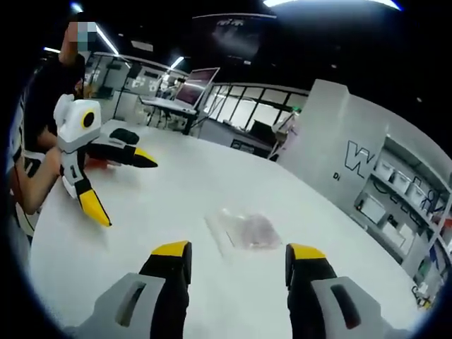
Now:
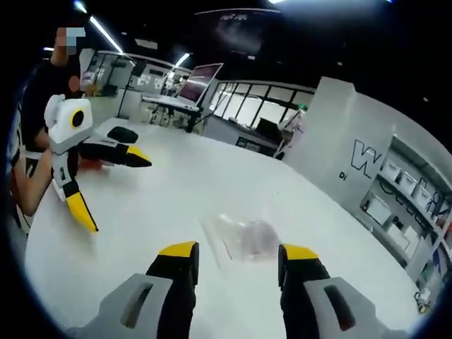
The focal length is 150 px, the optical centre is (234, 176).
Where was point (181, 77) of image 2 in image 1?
[176, 79]
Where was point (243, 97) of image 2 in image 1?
[237, 99]
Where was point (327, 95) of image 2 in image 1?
[321, 97]
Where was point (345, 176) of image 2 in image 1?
[338, 177]
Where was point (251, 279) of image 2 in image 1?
[252, 267]
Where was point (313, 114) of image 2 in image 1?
[306, 116]
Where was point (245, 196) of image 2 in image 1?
[242, 195]
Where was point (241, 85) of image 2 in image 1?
[236, 88]
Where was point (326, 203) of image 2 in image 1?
[320, 202]
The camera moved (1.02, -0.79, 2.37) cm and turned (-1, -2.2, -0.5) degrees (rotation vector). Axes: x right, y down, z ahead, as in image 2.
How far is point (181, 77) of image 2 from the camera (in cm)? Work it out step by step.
Match in image 1: (176, 79)
Lens distortion: too large to triangulate
Depth by eye ~ 445.9 cm
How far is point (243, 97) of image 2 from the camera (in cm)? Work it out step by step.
Match in image 1: (237, 99)
Lens distortion: too large to triangulate
Depth by eye ~ 484.0 cm
